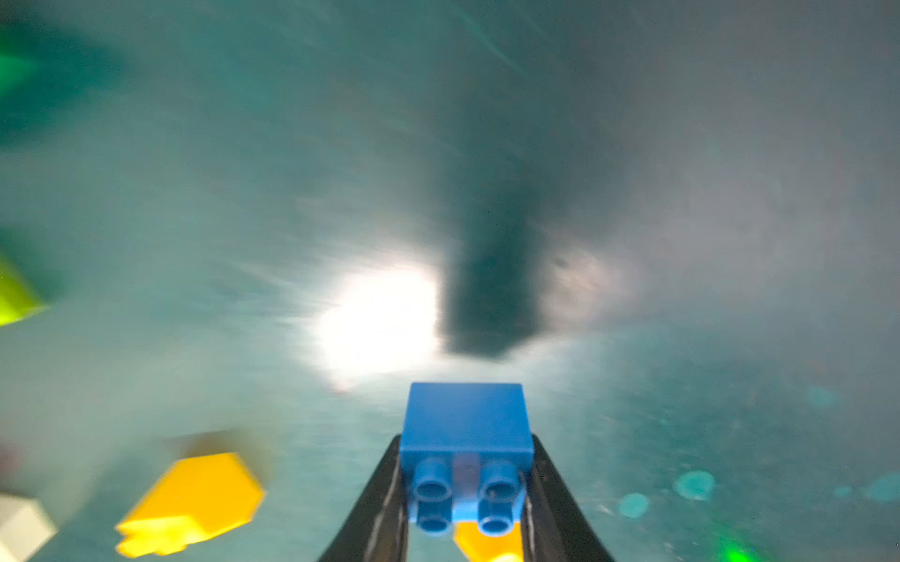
The blue brick less wide than 2 centimetres? Answer: Nope
How far back from the lens is the blue brick? Answer: ~7.5 centimetres
